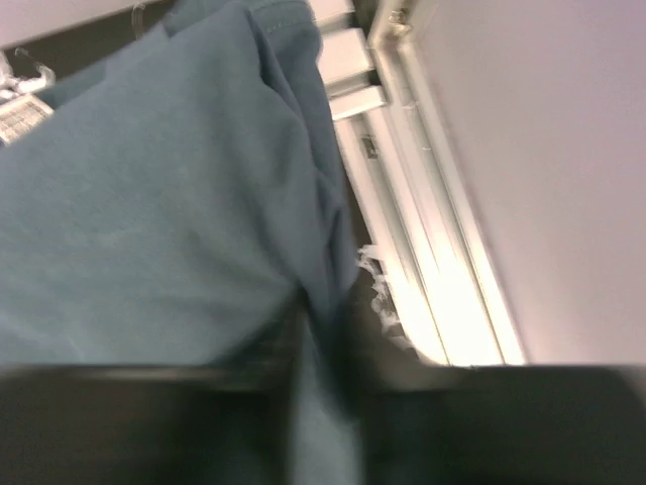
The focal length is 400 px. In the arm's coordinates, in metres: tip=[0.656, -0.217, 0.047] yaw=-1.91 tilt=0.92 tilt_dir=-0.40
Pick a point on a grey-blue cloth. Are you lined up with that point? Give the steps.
Grey-blue cloth: at (172, 206)
Going straight down, the gripper lands at: (322, 298)
Error right in the image ~ -0.053 m
Error up in the image ~ 0.034 m
Image right, in the arm's axes = (cos(yaw), sin(yaw)) = (cos(-1.91), sin(-1.91)) = (-0.333, -0.943)
Image up, in the arm's axes = (-sin(yaw), cos(yaw)) = (0.943, -0.333)
Move = error right * image right + error up * image up = -0.053 * (-0.333, -0.943) + 0.034 * (0.943, -0.333) = (0.050, 0.039) m
Goal = tip + move = (0.656, -0.217) + (0.050, 0.039) = (0.706, -0.178) m
Length of the move = sqrt(0.050**2 + 0.039**2) = 0.063 m
Lined up (within 0.02 m)? 0.063 >= 0.02, so no
